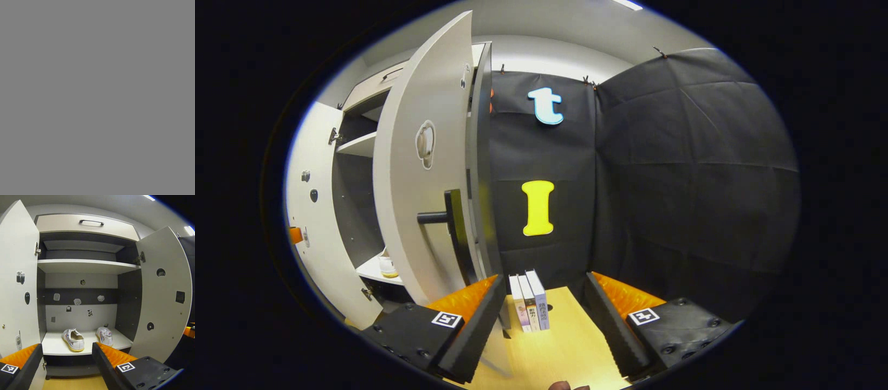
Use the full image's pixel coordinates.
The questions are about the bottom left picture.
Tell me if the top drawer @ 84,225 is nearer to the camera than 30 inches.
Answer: yes
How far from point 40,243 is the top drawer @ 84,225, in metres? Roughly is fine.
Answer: 0.24 metres
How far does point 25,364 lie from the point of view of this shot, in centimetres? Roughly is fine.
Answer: 6 centimetres
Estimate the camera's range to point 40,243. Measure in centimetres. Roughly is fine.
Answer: 37 centimetres
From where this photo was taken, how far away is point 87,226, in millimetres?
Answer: 388 millimetres
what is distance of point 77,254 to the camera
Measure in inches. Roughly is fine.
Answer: 25 inches
